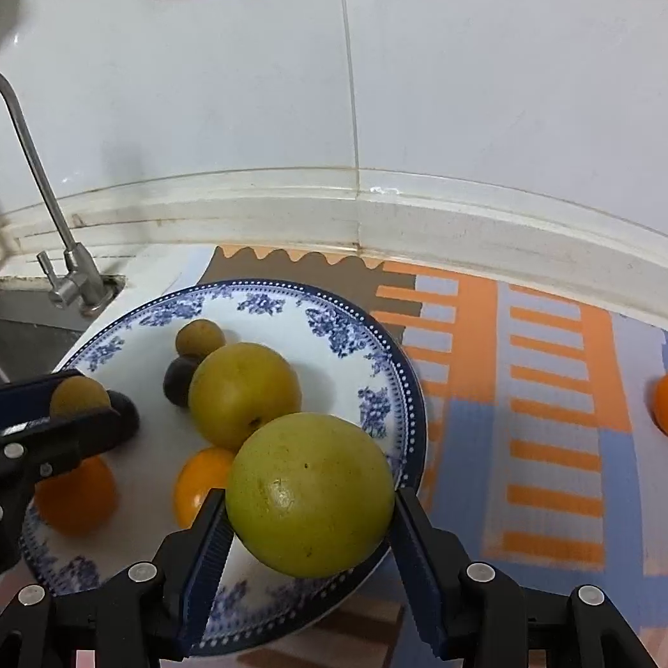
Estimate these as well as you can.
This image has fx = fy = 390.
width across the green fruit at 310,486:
1.7 in.
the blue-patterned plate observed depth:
7.6 in.
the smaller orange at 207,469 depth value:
5.6 in.
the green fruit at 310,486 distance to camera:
3.5 in.
